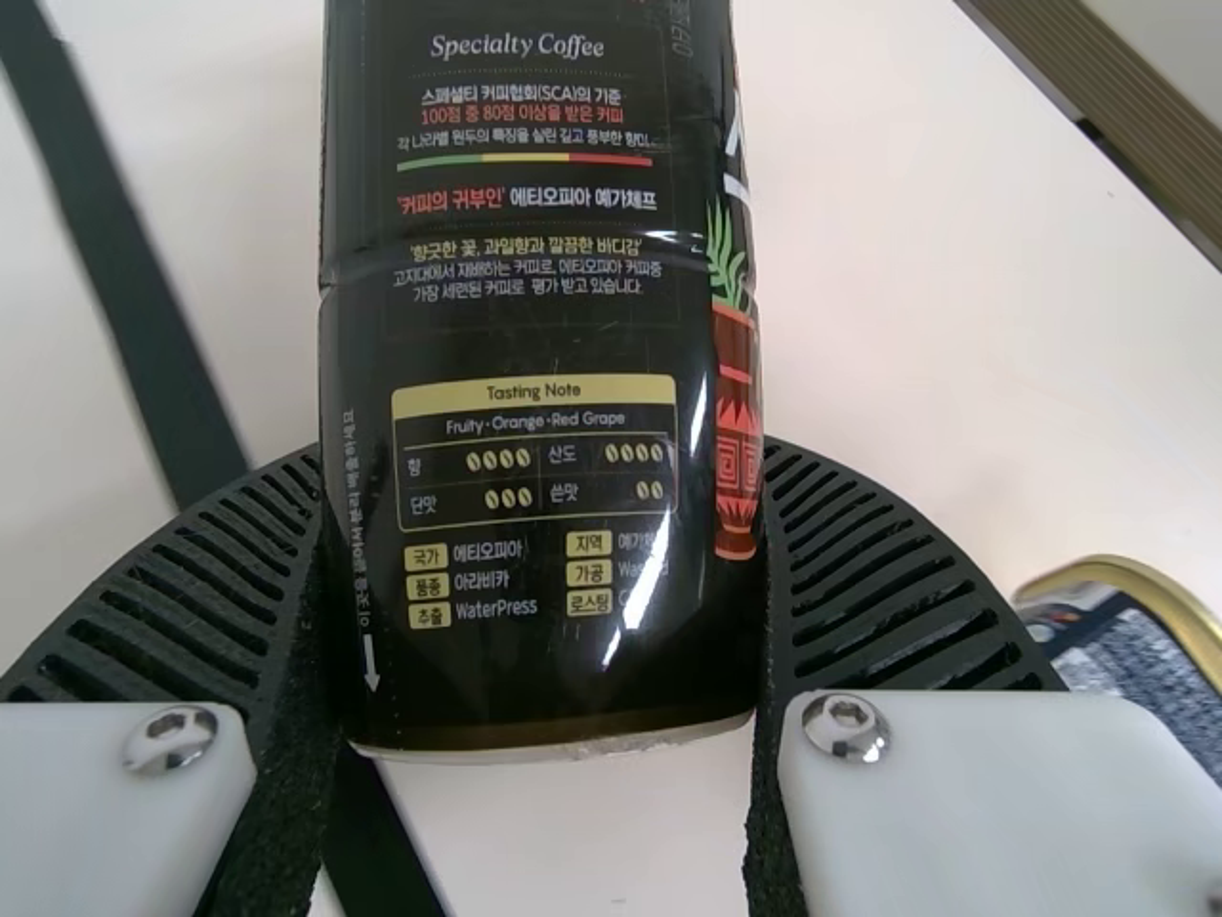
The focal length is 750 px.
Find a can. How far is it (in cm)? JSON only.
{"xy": [1129, 631], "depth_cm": 14.1}
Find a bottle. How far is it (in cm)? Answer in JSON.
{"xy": [514, 344], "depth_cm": 8.6}
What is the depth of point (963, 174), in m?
0.262
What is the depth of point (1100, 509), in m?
0.219
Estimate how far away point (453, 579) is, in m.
0.084
